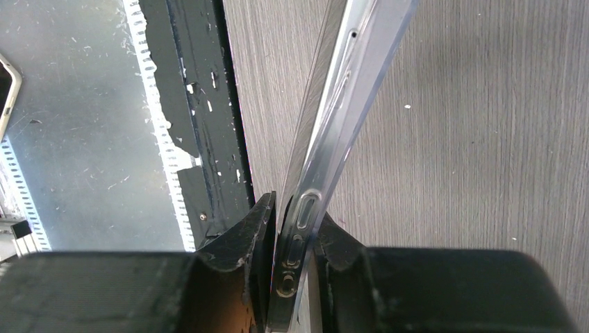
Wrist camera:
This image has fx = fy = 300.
How much further from the lens than pixel (519, 249) is pixel (135, 180)? Give it in metres.
Answer:
0.149
